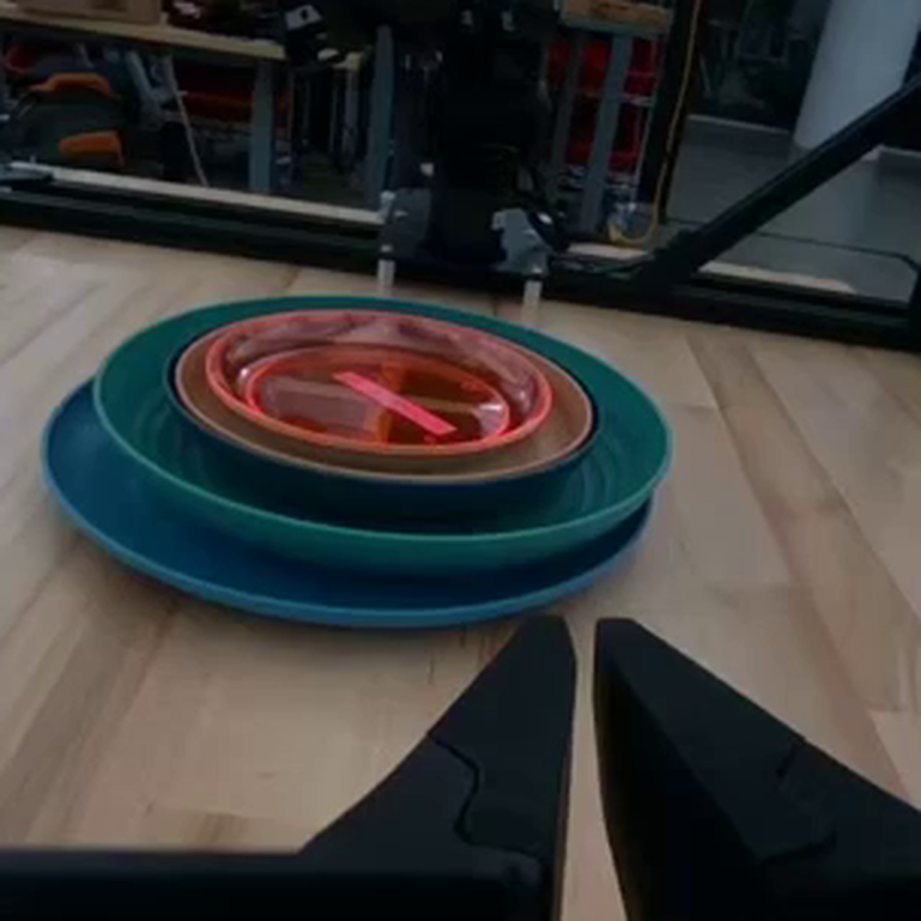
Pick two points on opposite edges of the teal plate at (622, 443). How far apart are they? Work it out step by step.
Physical size ≈ 23.5 cm
Opposite edges: (105, 423), (668, 448)
Size in pixels = √((668 - 105)² + (448 - 423)²) = 564 px
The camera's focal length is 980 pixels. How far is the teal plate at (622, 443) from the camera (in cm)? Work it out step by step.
Depth = focal length × physical size / size in pixels = 980 × 23.5 / 564 = 40.8 cm
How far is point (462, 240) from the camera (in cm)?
72.3
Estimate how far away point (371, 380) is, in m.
0.48
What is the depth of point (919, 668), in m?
0.40
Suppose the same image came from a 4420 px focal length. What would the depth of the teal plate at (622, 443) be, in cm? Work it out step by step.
Depth = focal length × physical size / size in pixels = 4420 × 23.5 / 564 = 184.2 cm
